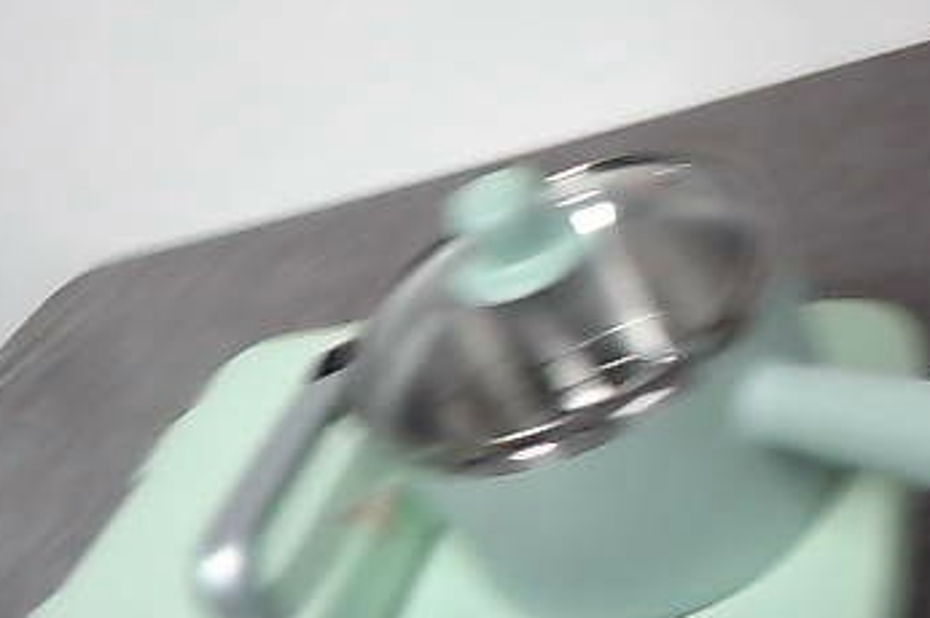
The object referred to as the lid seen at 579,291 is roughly 0.150 m long.
